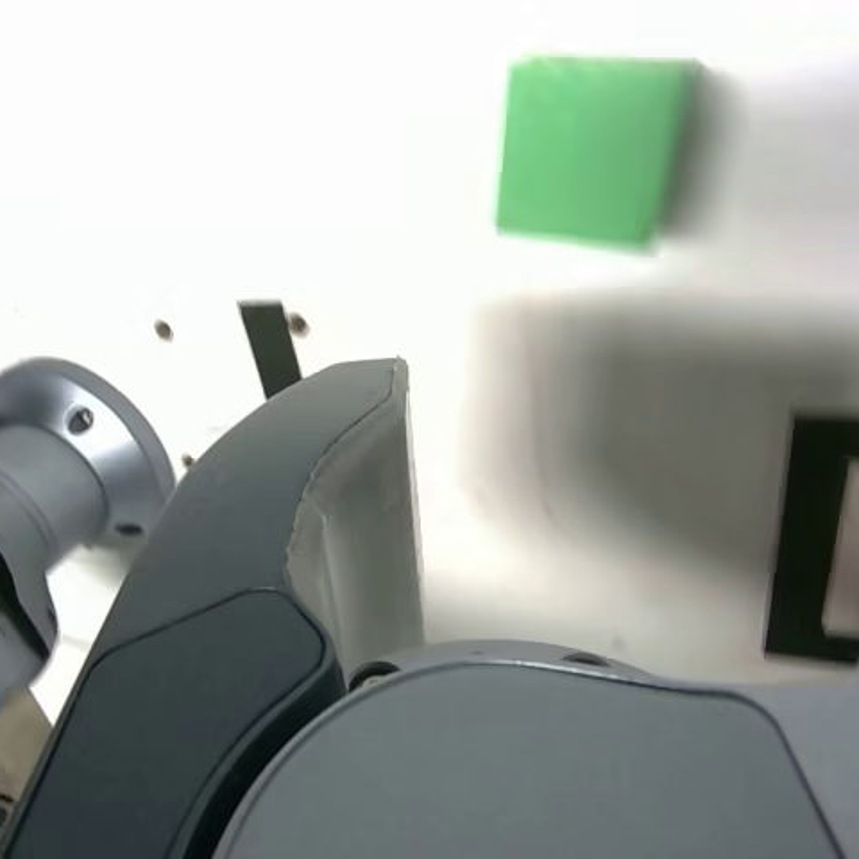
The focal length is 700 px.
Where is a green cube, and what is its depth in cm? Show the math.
Pixel: (593, 147)
Opposite edges: (588, 242), (604, 58)
Apparent size = sqrt((604 - 588)**2 + (242 - 58)**2) = 185 px
Real size ~ 4.0 cm
Distance = focal length * real size / apparent size = 700 * 4.0 / 185 = 15.1 cm
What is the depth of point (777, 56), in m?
0.17
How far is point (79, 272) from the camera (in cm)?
28.8
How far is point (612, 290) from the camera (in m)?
0.21
